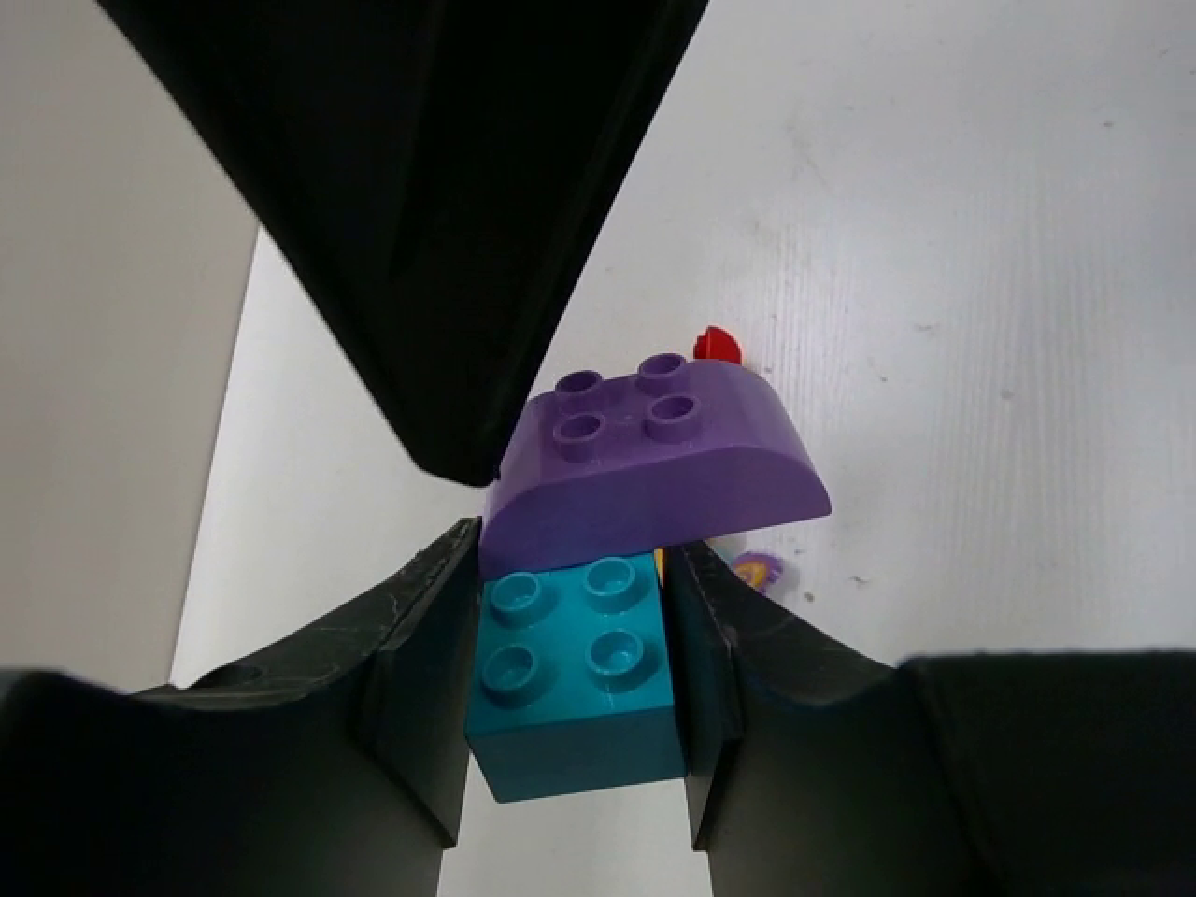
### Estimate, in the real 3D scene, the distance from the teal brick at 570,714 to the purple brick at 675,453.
43 millimetres

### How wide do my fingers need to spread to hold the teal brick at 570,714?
31 millimetres

